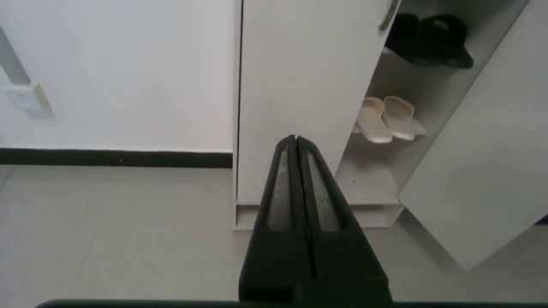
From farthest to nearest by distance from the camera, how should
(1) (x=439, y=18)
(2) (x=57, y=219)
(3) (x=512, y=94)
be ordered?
1. (2) (x=57, y=219)
2. (1) (x=439, y=18)
3. (3) (x=512, y=94)

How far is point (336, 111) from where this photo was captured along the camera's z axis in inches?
18.34

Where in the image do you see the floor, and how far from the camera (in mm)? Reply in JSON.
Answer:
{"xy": [112, 231], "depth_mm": 664}

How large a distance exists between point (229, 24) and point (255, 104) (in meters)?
0.25

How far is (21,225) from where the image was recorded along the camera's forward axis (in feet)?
2.15

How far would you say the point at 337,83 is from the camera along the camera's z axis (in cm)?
42.8

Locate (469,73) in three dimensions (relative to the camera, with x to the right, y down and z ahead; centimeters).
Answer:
(34.6, -14.6, 48.5)

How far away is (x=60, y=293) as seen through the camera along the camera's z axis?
0.56 meters

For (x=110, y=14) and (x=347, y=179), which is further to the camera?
(x=347, y=179)

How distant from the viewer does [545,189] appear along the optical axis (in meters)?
0.41

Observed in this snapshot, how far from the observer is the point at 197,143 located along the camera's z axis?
0.77 metres

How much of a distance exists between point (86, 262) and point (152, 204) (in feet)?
0.61

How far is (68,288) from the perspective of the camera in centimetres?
56.9

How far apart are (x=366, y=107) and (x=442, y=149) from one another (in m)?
0.17

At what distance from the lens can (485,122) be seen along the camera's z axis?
1.515 ft

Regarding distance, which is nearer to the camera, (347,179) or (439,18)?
(439,18)

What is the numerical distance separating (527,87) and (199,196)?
0.70 m

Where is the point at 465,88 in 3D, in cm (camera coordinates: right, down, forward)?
(34.6, -12.2, 49.5)
